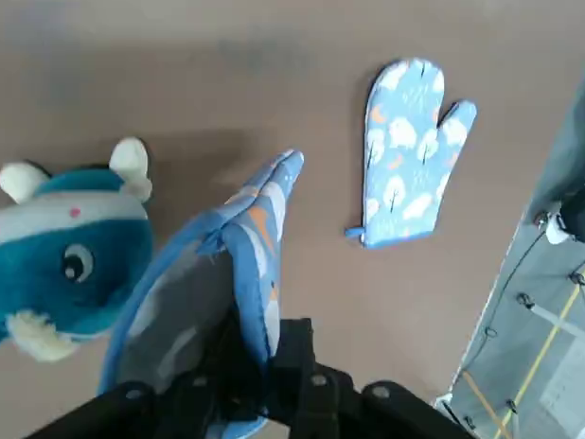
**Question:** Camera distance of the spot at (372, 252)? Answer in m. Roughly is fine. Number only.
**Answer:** 0.58

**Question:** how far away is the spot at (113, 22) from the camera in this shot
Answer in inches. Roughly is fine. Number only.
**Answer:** 13

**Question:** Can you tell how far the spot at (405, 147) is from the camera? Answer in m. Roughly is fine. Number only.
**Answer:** 0.48

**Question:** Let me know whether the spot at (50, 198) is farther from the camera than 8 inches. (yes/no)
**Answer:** Yes

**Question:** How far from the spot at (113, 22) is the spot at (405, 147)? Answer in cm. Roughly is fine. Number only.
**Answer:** 36

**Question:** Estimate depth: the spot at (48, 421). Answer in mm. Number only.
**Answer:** 529

